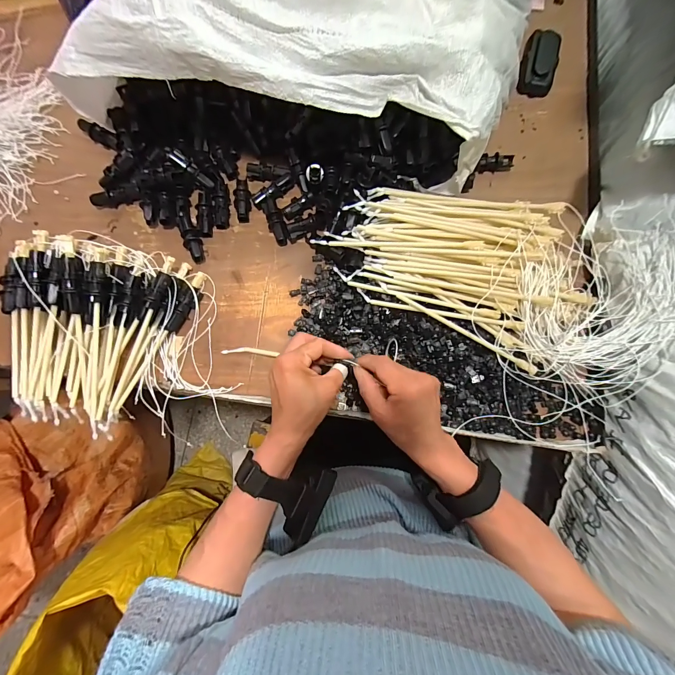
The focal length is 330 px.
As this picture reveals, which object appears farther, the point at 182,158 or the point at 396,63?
the point at 182,158

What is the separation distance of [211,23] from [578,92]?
1.770ft

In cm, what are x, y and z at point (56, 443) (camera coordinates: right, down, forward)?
(-63.1, 23.9, 73.1)

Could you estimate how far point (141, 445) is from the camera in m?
0.785

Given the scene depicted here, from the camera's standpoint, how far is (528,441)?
0.406 metres

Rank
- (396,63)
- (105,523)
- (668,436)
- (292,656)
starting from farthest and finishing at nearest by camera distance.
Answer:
1. (105,523)
2. (668,436)
3. (396,63)
4. (292,656)

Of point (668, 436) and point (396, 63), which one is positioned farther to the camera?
point (668, 436)

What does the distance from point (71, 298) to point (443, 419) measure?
47.7 cm

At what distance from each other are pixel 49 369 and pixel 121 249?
17.2cm

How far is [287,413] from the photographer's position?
0.311 meters

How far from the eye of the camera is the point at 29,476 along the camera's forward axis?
25.20 inches

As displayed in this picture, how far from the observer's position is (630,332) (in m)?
0.399

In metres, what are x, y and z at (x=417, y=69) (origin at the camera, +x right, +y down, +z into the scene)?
(0.087, -0.290, 0.353)

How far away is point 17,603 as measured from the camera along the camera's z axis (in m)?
0.521

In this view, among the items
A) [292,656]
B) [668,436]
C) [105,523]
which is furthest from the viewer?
[105,523]

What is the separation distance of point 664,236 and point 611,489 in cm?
33.0

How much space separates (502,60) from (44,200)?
2.115ft

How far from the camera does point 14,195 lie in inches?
18.31

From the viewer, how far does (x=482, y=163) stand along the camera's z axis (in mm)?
477

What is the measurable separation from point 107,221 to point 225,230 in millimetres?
171

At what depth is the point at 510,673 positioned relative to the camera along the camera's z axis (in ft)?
0.563

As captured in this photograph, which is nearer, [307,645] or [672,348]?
[307,645]

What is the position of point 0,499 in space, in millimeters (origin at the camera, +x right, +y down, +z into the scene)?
(-584, 281, 565)
